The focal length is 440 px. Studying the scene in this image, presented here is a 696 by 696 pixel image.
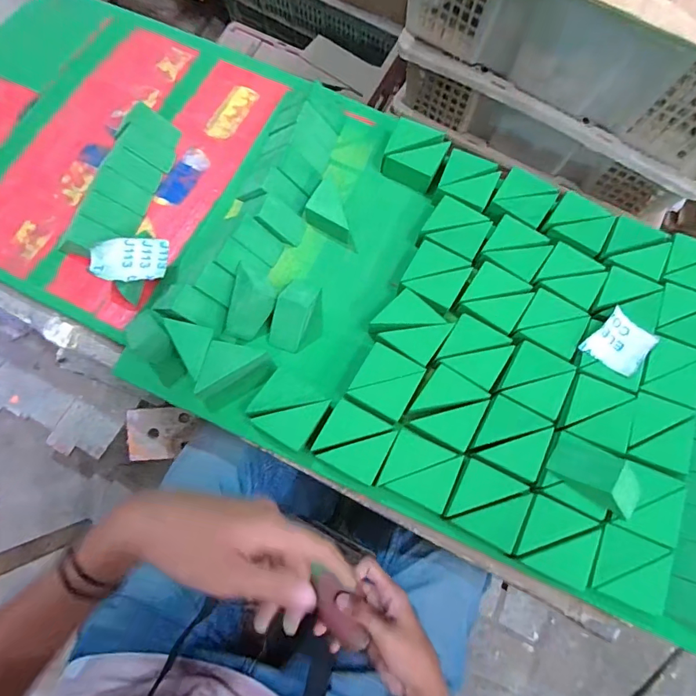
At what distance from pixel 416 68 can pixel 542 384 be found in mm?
534

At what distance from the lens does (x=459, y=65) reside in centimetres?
63.1

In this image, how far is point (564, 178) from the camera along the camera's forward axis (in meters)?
0.695

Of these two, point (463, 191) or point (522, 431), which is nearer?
point (522, 431)

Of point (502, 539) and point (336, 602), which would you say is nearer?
point (502, 539)

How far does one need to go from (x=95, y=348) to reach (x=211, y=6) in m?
1.311

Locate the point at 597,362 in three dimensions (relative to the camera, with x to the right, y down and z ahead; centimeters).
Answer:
(24.1, 1.4, 42.5)

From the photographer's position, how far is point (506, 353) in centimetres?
43.2

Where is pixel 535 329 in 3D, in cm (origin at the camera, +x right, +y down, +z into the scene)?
(18.7, -1.8, 43.6)

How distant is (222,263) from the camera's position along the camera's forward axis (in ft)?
1.472

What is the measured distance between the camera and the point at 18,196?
515 mm

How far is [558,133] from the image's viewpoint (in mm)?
635

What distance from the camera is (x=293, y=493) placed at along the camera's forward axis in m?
0.849

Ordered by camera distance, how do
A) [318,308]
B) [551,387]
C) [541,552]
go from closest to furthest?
[541,552] < [551,387] < [318,308]

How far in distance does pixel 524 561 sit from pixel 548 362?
0.182 meters

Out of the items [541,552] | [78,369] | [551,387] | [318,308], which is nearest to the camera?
[541,552]

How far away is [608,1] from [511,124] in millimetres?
205

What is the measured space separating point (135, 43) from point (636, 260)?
674 millimetres

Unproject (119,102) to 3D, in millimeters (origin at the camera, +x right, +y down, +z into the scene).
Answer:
(-289, -310, 556)

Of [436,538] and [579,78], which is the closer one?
[436,538]

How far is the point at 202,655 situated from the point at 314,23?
1366mm

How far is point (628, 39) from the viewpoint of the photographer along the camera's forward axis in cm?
48.2

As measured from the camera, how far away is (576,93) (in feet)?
1.918
